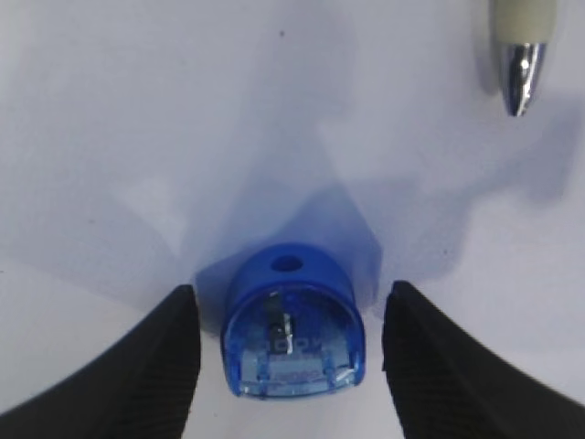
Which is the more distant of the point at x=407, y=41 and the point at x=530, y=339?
the point at x=530, y=339
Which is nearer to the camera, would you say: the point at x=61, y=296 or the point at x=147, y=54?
the point at x=147, y=54
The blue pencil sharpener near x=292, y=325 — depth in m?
0.108 metres
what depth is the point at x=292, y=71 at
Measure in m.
0.101 metres
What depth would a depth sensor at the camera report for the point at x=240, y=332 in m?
0.109 metres
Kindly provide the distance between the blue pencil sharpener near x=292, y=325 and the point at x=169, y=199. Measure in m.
0.043 metres
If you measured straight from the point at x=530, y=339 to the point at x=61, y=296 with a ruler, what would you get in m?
0.135 metres
